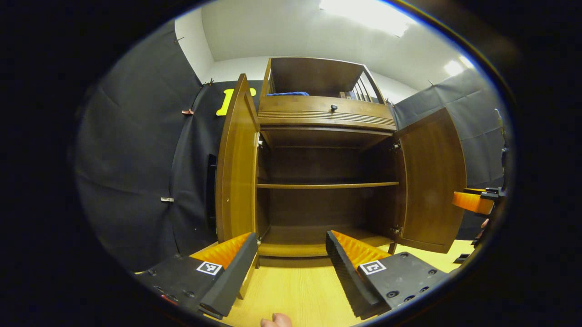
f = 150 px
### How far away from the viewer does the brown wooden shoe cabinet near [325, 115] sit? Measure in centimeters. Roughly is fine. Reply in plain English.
The brown wooden shoe cabinet near [325, 115] has a depth from the camera of 50 centimeters.

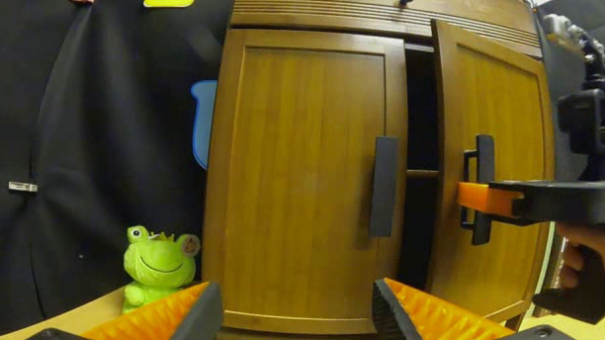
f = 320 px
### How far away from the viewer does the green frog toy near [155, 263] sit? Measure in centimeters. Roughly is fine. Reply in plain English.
The green frog toy near [155, 263] has a depth from the camera of 51 centimeters.

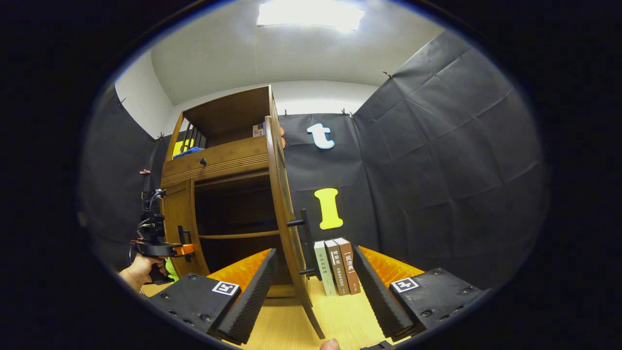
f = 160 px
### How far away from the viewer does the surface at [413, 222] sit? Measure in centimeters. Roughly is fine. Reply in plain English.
The surface at [413, 222] has a depth from the camera of 79 centimeters.

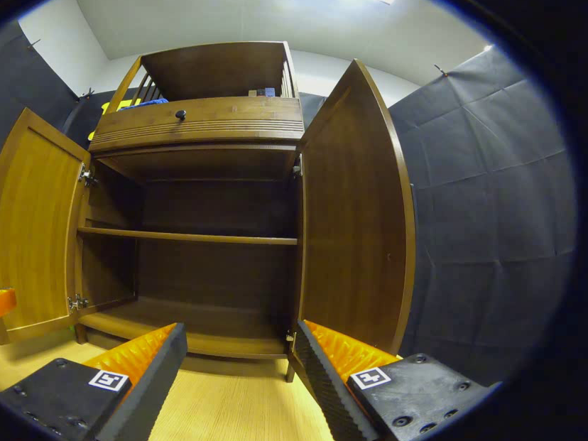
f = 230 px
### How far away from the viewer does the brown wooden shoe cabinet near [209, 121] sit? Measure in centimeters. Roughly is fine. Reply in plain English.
The brown wooden shoe cabinet near [209, 121] has a depth from the camera of 46 centimeters.

